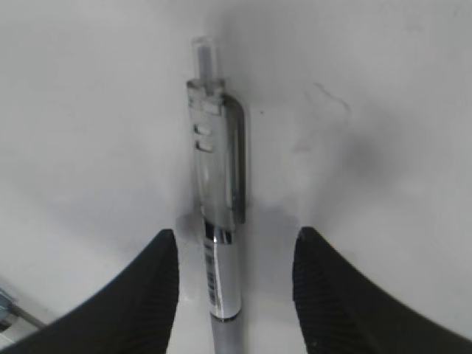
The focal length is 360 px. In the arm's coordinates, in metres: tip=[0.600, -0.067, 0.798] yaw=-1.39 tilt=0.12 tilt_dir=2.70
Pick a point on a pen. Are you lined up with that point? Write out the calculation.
Pen: pixel (220, 221)
Going straight down, the gripper lands at: (233, 239)
Offset right in the picture: about -0.004 m
Offset up in the picture: about 0.010 m
Picture right, in the arm's axes = (cos(yaw), sin(yaw)) = (cos(-1.39), sin(-1.39)) = (0.180, -0.984)
Picture up, in the arm's axes = (-sin(yaw), cos(yaw)) = (0.984, 0.180)
Move = offset right * picture right + offset up * picture up = -0.004 * (0.180, -0.984) + 0.010 * (0.984, 0.180) = (0.009, 0.006) m
New position = tip + move = (0.600, -0.067) + (0.009, 0.006) = (0.609, -0.061) m
Length of the move = sqrt(0.009^2 + 0.006^2) = 0.011 m
Lined up (within 0.02 m)? 0.011 < 0.02, so yes
